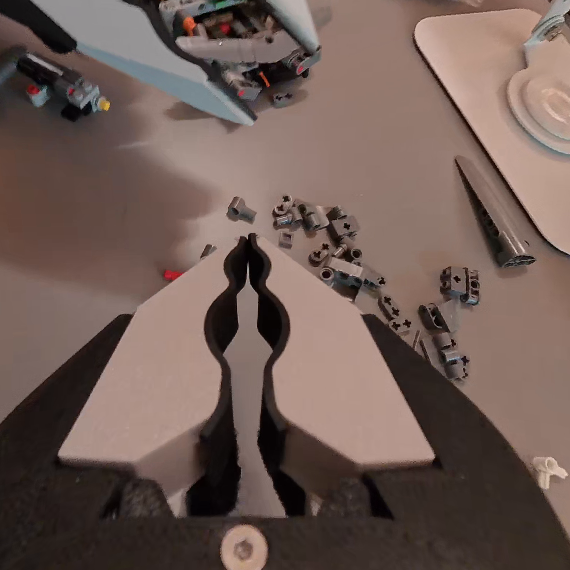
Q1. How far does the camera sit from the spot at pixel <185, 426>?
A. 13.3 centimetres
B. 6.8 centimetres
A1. B

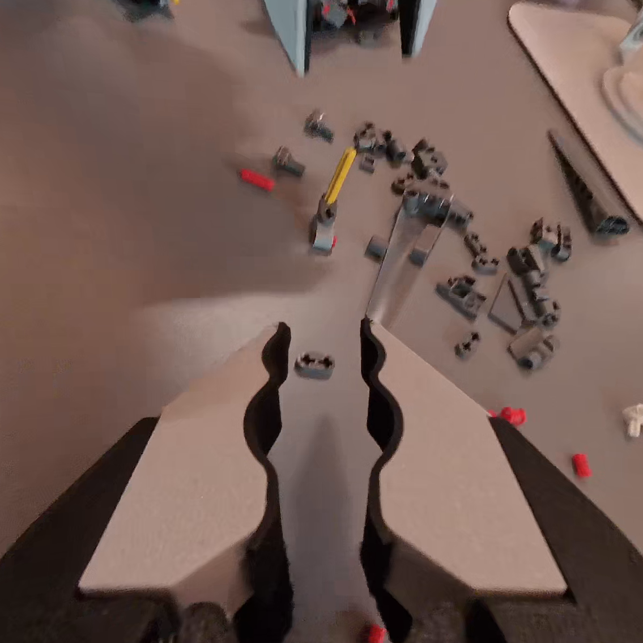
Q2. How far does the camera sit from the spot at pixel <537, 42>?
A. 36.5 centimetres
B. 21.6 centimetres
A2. A

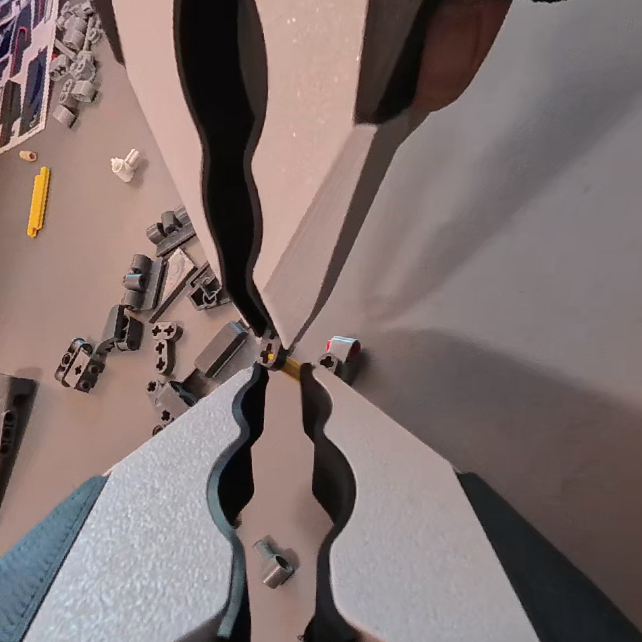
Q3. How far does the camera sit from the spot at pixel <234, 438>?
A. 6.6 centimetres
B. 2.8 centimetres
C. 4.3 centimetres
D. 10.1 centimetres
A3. D

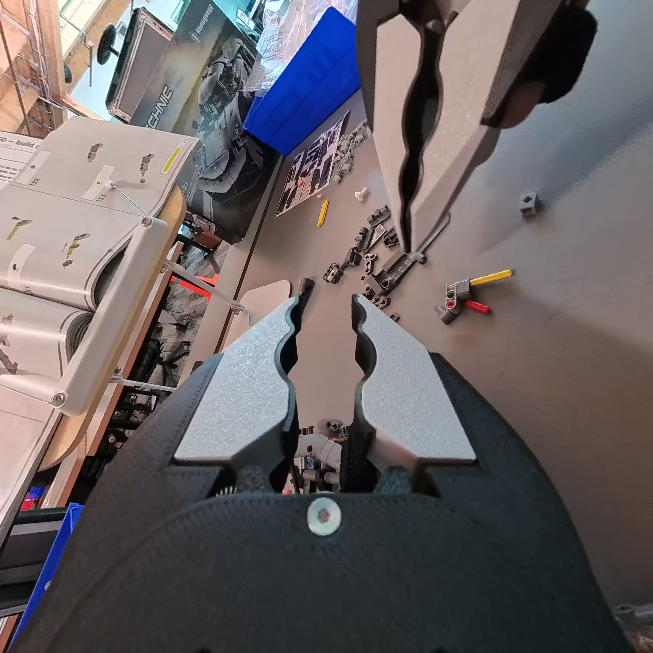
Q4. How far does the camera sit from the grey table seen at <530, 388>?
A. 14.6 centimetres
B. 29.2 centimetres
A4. A

